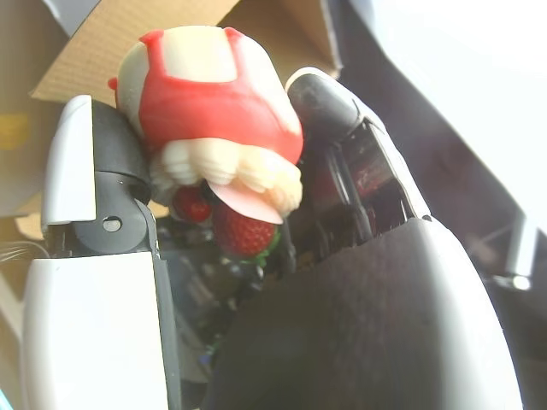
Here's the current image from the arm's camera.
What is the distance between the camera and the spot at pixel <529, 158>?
~37.2 cm

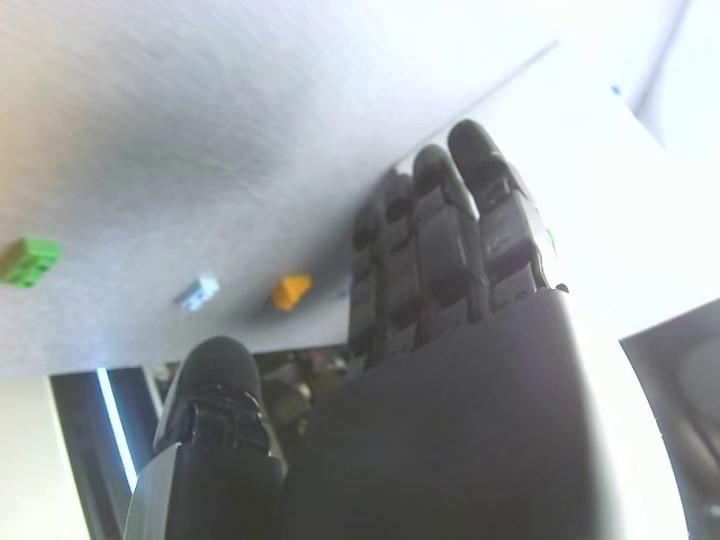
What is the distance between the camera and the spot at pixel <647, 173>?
~21.6 cm

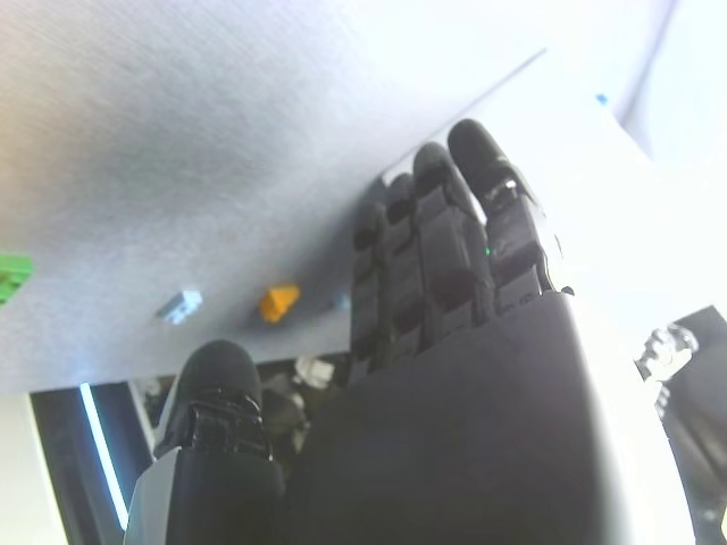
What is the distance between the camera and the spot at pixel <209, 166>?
~19.8 cm

